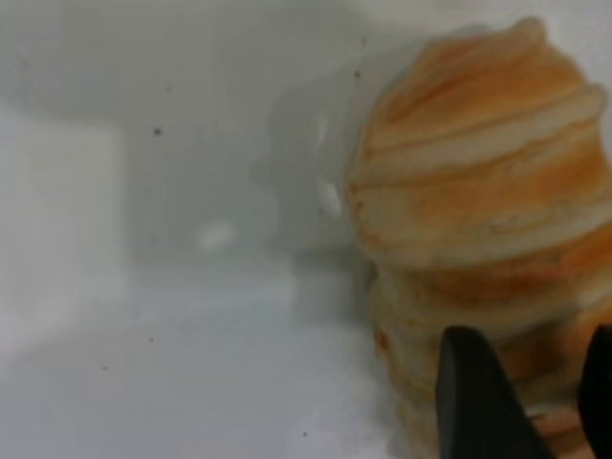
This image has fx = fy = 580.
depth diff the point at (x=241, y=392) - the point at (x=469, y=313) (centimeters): 3.8
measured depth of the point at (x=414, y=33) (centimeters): 15.9
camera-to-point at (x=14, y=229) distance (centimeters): 14.6
